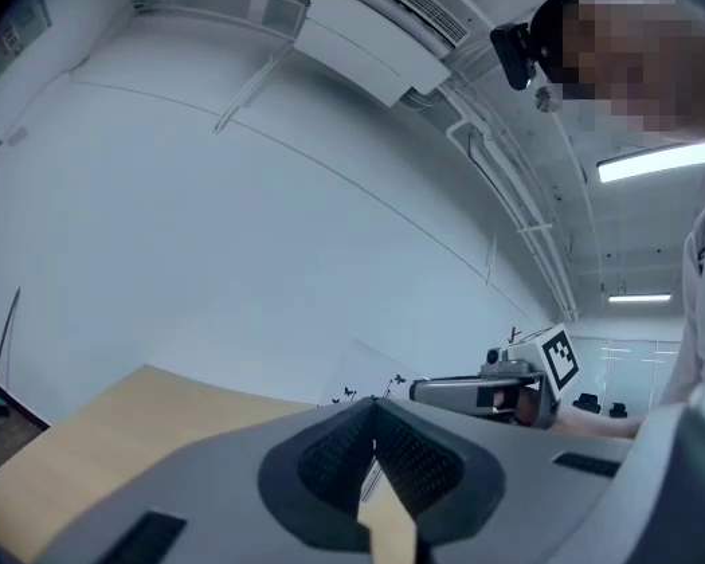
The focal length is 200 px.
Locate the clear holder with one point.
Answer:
[359, 379]

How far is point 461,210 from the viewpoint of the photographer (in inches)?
68.04

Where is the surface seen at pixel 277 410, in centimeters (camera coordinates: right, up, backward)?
(-35.3, -57.7, -80.1)

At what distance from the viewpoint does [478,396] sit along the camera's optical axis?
0.15 m

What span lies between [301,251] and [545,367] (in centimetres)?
106.2

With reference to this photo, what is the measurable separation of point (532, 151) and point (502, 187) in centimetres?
97.9

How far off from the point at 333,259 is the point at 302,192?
0.42m

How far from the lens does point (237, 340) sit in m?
0.89

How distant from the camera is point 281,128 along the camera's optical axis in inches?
41.67

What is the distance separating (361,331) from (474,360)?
130.2 centimetres

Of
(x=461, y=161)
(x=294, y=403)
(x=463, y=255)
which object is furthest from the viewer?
(x=461, y=161)

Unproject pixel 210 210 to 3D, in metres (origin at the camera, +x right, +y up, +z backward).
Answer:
(-0.701, 0.359, -0.881)

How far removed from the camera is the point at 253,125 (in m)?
0.98

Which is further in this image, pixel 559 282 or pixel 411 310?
pixel 559 282

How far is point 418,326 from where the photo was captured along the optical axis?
4.477ft

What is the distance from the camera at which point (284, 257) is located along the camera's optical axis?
3.354 feet

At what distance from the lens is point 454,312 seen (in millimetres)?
1554

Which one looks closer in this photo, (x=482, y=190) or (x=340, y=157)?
(x=340, y=157)
